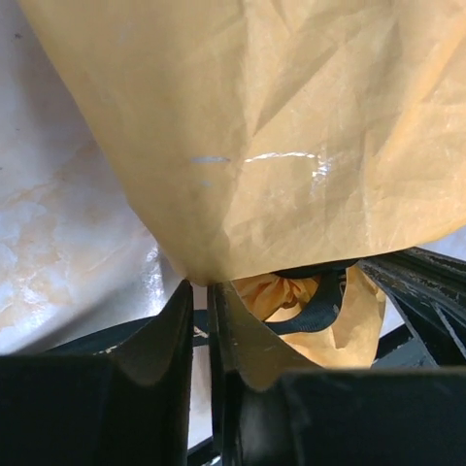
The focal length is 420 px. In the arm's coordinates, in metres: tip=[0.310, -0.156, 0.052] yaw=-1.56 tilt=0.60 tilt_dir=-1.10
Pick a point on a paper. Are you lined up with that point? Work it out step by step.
Paper: at (460, 106)
Where the gripper would land if lowered vertically: (157, 233)
Error right in the image ≈ 0.088 m
Error up in the image ≈ 0.056 m
Image right, in the arm's axes = (cos(yaw), sin(yaw)) = (cos(-1.56), sin(-1.56)) = (0.011, -1.000)
Image up, in the arm's axes = (-sin(yaw), cos(yaw)) = (1.000, 0.011)
Move = error right × image right + error up × image up = 0.088 × (0.011, -1.000) + 0.056 × (1.000, 0.011) = (0.057, -0.087) m
New position = tip + move = (0.310, -0.156) + (0.057, -0.087) = (0.367, -0.243) m
Length of the move = √(0.057² + (-0.087)²) = 0.104 m
Lined up (within 0.02 m)? 0.104 ≥ 0.02, so no
